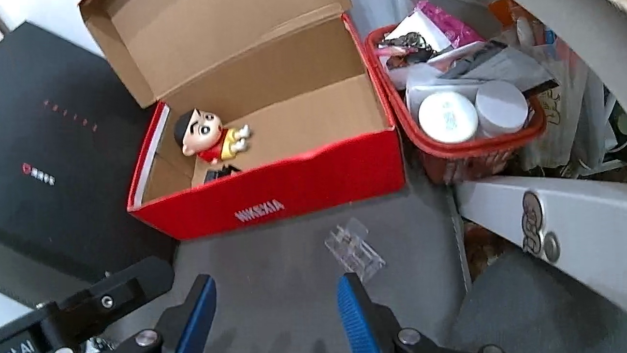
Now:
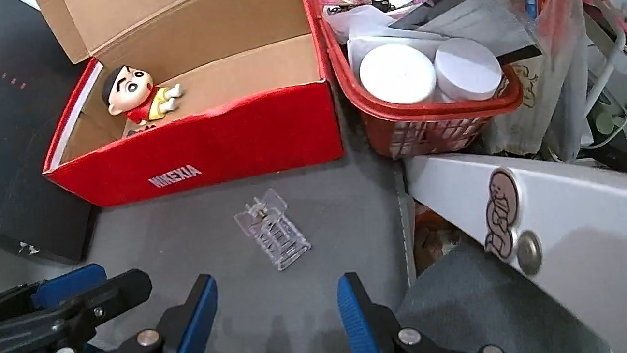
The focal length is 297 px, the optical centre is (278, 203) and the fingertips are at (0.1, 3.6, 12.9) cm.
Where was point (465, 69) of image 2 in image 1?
[499, 109]
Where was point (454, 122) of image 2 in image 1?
[493, 152]
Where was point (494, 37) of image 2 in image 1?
[520, 76]
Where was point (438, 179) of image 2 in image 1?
[484, 200]
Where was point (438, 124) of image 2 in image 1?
[481, 155]
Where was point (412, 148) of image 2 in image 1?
[461, 174]
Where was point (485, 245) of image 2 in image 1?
[523, 247]
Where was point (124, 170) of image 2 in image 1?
[208, 207]
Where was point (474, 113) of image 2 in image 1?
[508, 144]
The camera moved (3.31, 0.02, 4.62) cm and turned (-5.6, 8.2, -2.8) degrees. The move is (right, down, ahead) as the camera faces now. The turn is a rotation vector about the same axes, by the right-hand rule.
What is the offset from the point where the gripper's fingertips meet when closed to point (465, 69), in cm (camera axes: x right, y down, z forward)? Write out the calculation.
Match in image 1: (499, 109)
Lens distortion: too large to triangulate
Estimated depth ≈ 15.0 cm
Right of the camera ≈ 12.1 cm
Down from the camera ≈ -8.6 cm
Offset = (right, down, depth) - fingertips = (12.1, -8.6, 15.0) - (0.1, 3.6, 12.9) = (12.0, -12.2, 2.1) cm
Would closing now pinch that exact spot? no
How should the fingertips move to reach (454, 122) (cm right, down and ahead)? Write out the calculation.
Match in image 1: (493, 152)
Lens distortion: too large to triangulate
Estimated depth ≈ 17.8 cm
Right of the camera ≈ 12.4 cm
Down from the camera ≈ -5.7 cm
Offset = (right, down, depth) - fingertips = (12.4, -5.7, 17.8) - (0.1, 3.6, 12.9) = (12.3, -9.3, 4.9) cm
Would closing now pinch that exact spot? no
